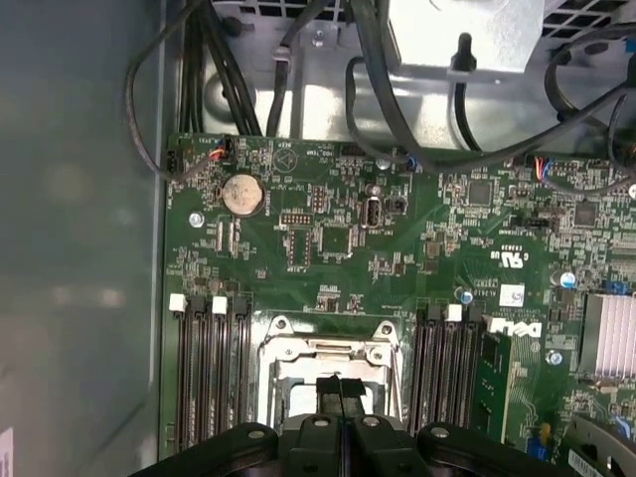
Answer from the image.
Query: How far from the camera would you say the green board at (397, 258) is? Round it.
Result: 0.21 metres
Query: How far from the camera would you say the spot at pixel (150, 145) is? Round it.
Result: 0.19 metres
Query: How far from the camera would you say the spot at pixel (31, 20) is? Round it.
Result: 0.10 metres
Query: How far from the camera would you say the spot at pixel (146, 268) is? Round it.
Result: 0.19 metres
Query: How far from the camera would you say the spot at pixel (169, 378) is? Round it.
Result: 0.21 metres
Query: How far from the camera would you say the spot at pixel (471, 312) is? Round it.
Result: 0.19 metres
